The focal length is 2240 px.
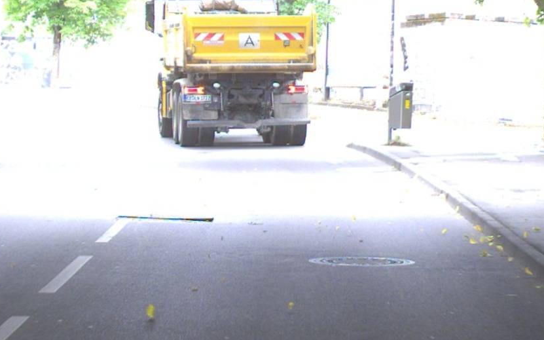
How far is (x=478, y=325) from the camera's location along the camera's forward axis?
1371cm

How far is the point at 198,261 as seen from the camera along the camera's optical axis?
59.3 feet

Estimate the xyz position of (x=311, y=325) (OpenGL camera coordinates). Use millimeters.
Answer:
(238, -939, -13621)

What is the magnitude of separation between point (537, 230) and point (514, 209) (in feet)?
10.3

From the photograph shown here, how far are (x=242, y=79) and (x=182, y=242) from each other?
2291 centimetres

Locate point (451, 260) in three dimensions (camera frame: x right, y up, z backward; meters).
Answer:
(1.47, -0.73, -18.35)

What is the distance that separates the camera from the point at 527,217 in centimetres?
2239

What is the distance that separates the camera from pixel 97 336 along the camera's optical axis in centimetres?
1296

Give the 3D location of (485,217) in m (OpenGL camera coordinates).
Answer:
(2.26, -0.50, -23.75)

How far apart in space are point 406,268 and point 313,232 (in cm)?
382

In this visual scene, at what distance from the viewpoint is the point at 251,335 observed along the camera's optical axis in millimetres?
13283

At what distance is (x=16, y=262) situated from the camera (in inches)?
702

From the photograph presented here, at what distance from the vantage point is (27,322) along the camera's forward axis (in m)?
13.8

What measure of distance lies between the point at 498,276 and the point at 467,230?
16.5ft

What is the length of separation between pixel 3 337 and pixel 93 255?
18.1 ft

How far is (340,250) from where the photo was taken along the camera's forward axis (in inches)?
768

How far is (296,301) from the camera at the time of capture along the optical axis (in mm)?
15072

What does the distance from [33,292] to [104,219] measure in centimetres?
745
